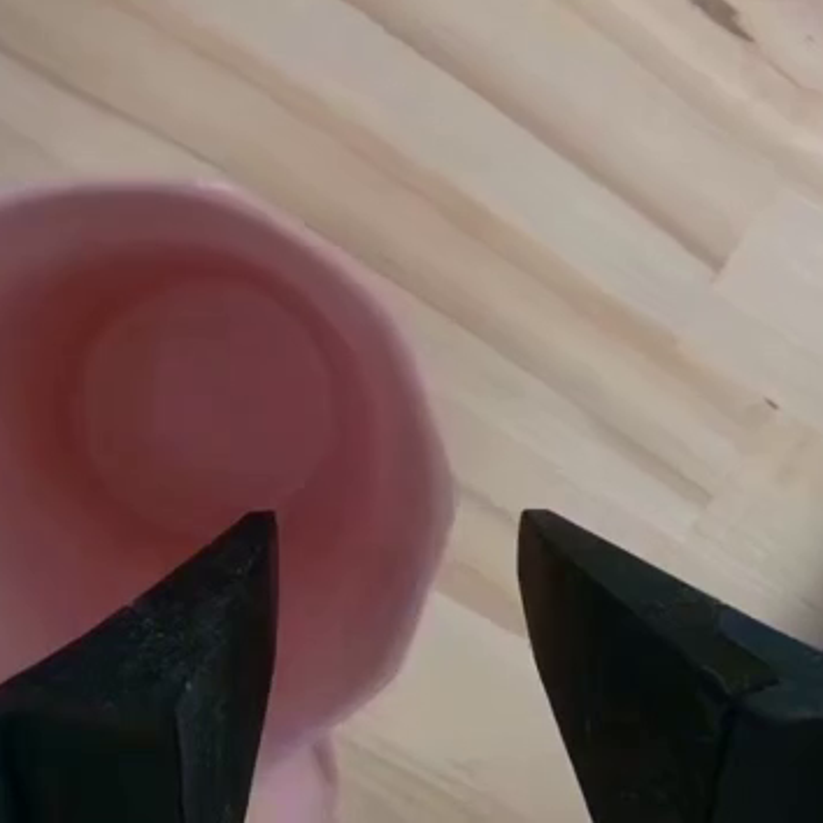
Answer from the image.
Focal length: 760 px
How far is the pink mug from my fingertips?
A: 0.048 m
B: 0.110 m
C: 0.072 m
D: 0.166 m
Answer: B
